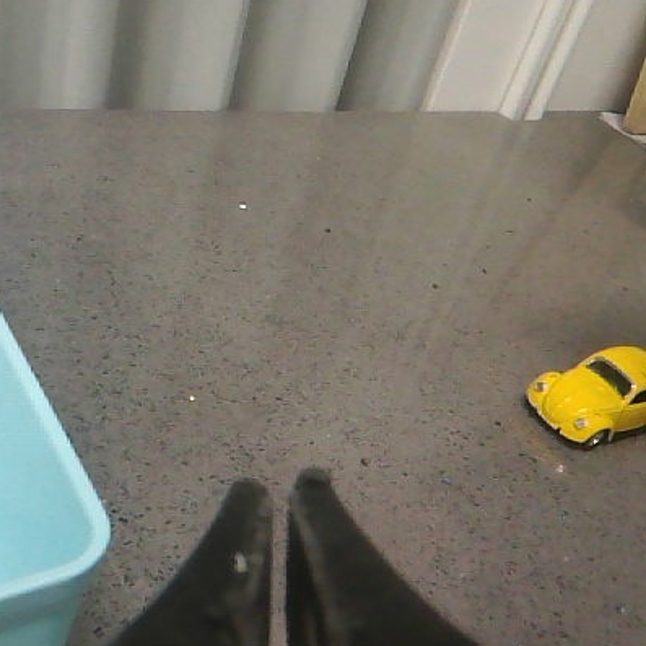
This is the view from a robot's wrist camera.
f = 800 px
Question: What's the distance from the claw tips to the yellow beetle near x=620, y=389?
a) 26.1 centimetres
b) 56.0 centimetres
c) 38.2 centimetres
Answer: c

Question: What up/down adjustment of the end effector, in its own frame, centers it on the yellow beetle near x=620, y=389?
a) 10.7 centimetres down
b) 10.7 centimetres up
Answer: a

